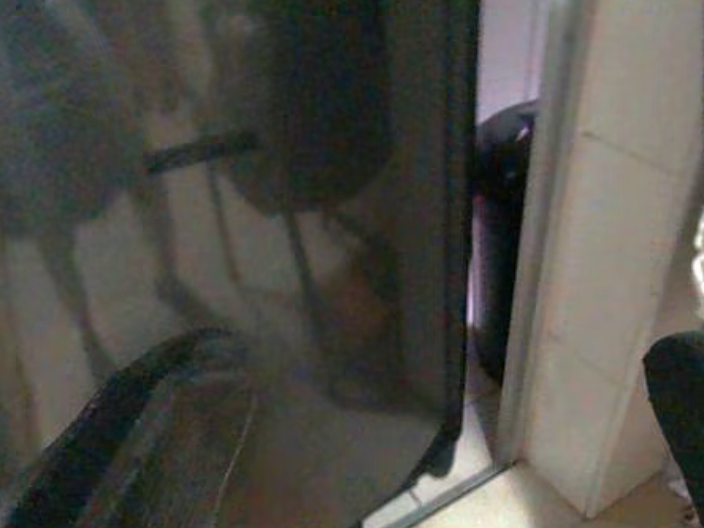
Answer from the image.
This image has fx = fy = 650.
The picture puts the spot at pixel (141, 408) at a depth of 7.3 cm.
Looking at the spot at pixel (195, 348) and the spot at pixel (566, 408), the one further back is the spot at pixel (566, 408).
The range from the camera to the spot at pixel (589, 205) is 68.2 cm.
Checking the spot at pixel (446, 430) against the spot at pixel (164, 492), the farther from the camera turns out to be the spot at pixel (446, 430).
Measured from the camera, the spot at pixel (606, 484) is 82.2 cm away.
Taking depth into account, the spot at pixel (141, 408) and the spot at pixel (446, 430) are 80.6 cm apart.
